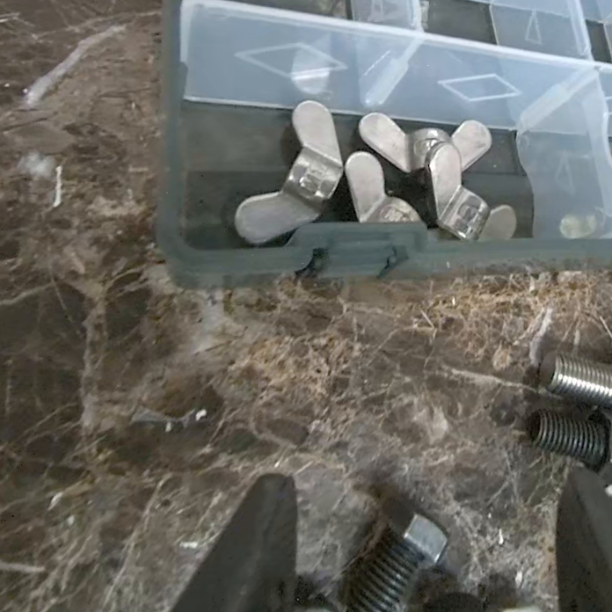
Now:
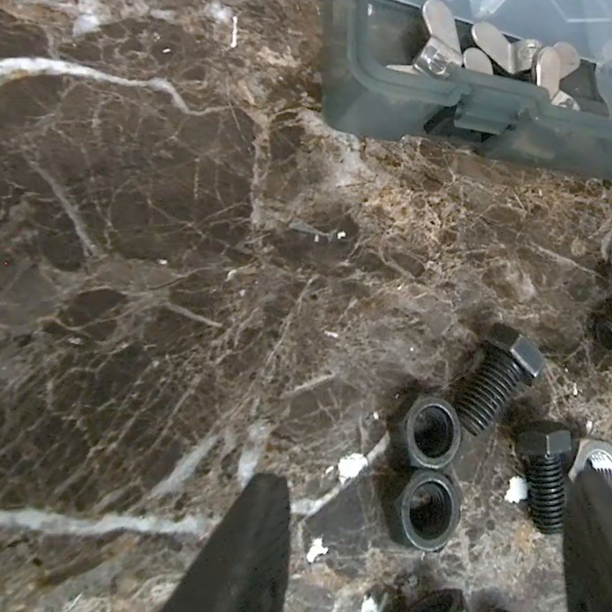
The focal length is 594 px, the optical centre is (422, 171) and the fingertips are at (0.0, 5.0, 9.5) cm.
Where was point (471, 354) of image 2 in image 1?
[369, 526]
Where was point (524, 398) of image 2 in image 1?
[437, 565]
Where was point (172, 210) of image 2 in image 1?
out of view
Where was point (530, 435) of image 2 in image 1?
out of view
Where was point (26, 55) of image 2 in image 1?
out of view
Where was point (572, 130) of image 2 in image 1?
[463, 259]
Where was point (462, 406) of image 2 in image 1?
[354, 606]
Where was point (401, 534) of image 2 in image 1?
out of view
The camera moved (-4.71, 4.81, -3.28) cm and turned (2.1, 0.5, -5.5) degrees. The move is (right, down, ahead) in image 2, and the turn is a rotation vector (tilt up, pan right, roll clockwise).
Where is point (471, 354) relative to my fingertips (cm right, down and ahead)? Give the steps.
Match in image 1: (369, 526)
Lens distortion: small
Corrected for the turn = (369, 526) rotated by (-2.1, -0.5, 5.5) degrees = (327, 549)
Parallax in y = 549 − 354 = 195 px
Pixels from centre = 549 − 171 = 378 px
Depth = (focal length × move down − pixels from centre × move ahead) / parallax = (594 × 4.81 − 378 × (-3.28)) / 195 = (2857.14 − (-1239.84)) / 195 = 4096.98 / 195 = 21.0 cm
Right of the camera ≈ 1.7 cm
Down from the camera ≈ 6.1 cm
Offset = (right, down, depth) − fingertips = (1.7, 6.1, 21.0) − (0.0, 5.0, 9.5) = (1.7, 1.1, 11.5) cm
Between the fingers? no
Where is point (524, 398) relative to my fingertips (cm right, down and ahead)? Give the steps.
Match in image 1: (437, 565)
Lens distortion: small
Corrected for the turn = (437, 565) rotated by (-2.1, -0.5, 5.5) degrees = (392, 597)
Parallax in y = 597 − 398 = 199 px
Pixels from centre = 597 − 171 = 426 px
Depth = (focal length × move down − pixels from centre × move ahead) / parallax = (594 × 4.81 − 426 × (-3.28)) / 199 = (2857.14 − (-1397.28)) / 199 = 4254.42 / 199 = 21.4 cm
Right of the camera ≈ 3.7 cm
Down from the camera ≈ 7.7 cm
Offset = (right, down, depth) − fingertips = (3.7, 7.7, 21.4) − (0.0, 5.0, 9.5) = (3.7, 2.7, 11.9) cm
Between the fingers? no
